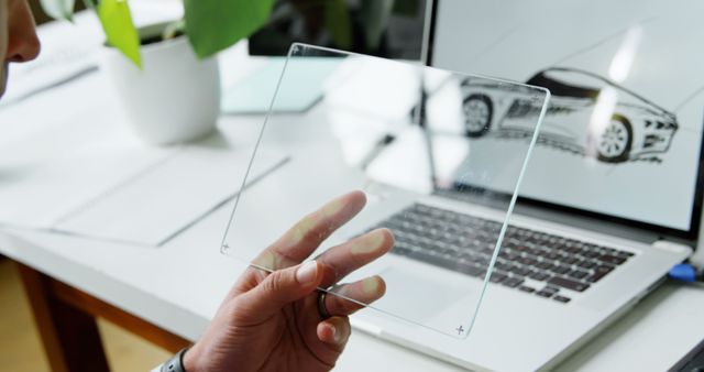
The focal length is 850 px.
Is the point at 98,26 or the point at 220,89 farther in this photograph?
the point at 98,26

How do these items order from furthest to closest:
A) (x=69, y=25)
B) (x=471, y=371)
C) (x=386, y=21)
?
(x=69, y=25) → (x=386, y=21) → (x=471, y=371)

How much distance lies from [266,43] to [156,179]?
27cm

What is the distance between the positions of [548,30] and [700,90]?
18 centimetres

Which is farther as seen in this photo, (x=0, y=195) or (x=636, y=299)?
(x=0, y=195)

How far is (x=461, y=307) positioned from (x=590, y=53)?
1.14 feet

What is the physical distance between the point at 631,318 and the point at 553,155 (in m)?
0.21

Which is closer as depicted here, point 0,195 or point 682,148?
point 682,148

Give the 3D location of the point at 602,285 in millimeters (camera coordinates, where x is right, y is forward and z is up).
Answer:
(242, 817, -96)

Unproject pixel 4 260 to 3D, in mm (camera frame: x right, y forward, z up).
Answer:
(-908, 2211, -194)

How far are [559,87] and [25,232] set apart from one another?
0.65m

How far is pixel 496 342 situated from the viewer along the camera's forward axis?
2.49ft

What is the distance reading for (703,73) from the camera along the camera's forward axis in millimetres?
841

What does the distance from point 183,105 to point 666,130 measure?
0.64 meters

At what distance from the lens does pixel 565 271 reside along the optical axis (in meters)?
0.84

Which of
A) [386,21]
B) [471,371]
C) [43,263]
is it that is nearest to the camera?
[471,371]

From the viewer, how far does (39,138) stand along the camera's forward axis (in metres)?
1.26

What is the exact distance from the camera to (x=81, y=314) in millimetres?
1241

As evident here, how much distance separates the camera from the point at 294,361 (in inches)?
31.7

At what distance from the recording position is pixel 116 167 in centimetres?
116

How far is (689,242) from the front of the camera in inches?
34.3

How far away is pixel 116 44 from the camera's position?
1036mm

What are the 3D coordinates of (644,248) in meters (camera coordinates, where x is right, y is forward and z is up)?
(0.30, 0.88, -0.06)
